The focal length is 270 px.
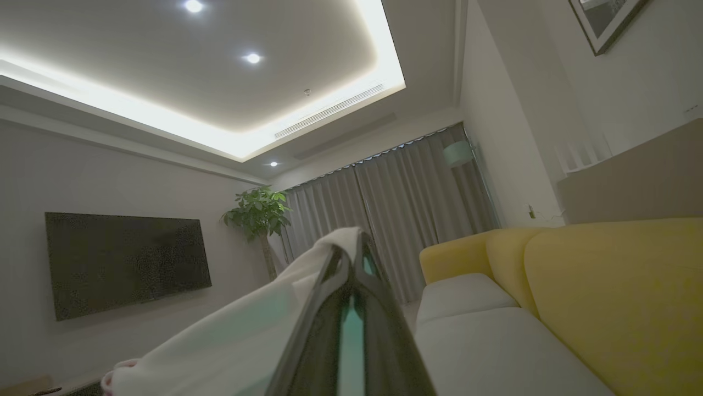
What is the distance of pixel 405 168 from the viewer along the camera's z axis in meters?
3.647

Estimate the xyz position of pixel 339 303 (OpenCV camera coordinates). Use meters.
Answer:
(-0.003, 0.024, 0.077)

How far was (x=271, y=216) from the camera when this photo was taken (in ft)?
11.098

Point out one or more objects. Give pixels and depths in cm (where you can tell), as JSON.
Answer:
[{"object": "wall television", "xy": [127, 264], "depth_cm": 207.3}, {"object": "garment", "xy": [230, 341]}]

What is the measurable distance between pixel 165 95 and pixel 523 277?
3030mm

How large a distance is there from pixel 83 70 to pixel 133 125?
0.507 metres

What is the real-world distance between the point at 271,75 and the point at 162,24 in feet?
2.933

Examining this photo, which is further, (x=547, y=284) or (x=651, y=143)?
(x=547, y=284)

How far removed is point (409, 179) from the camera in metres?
3.619

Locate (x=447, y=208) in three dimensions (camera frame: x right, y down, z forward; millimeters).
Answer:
(1223, -153, 3447)

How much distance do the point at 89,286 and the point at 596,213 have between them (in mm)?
2980

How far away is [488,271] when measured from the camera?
2.392 m

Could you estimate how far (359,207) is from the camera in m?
3.826

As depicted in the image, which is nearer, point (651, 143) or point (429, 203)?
point (651, 143)

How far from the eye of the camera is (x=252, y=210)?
324.0 cm

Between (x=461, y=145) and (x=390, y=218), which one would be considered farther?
(x=390, y=218)

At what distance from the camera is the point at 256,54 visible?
7.200ft

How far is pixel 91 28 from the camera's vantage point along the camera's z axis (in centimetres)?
161.6
